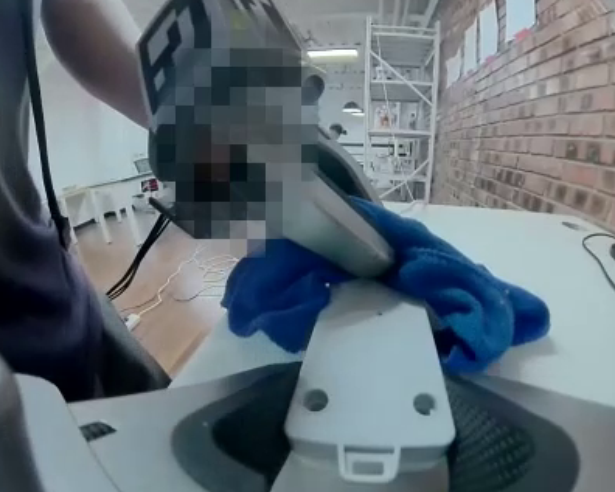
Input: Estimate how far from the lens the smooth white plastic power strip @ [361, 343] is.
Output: I'd say 0.09 metres.
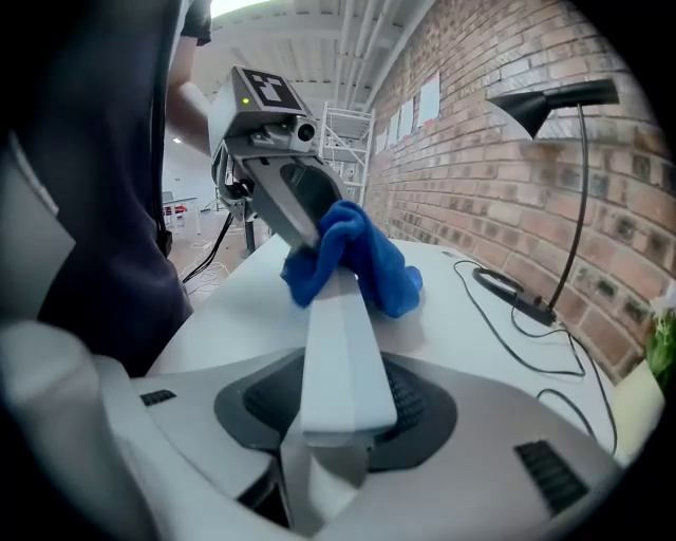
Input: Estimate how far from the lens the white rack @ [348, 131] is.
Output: I'd say 1.96 metres.
